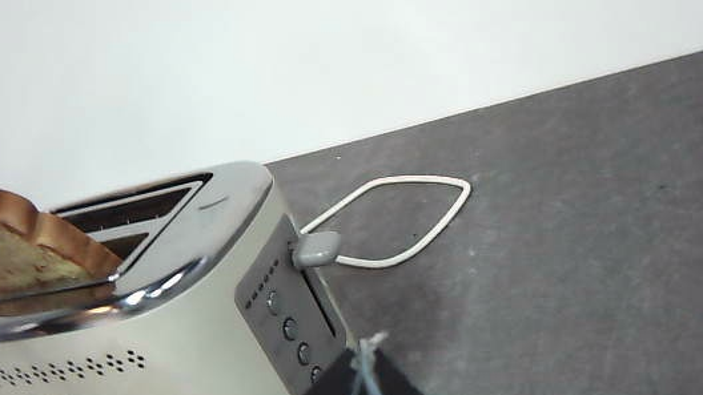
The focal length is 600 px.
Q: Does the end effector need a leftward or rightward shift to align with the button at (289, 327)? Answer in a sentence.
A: In the photo, the button at (289, 327) is found to the left of the gripper.
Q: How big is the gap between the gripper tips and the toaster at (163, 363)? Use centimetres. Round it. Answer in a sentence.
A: The straight-line distance between the gripper tips and the toaster at (163, 363) is 21 centimetres.
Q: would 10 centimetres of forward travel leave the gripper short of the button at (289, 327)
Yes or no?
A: yes
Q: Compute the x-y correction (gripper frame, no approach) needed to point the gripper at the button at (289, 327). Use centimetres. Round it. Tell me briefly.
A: Move 5 centimetres left and 10 centimetres down.
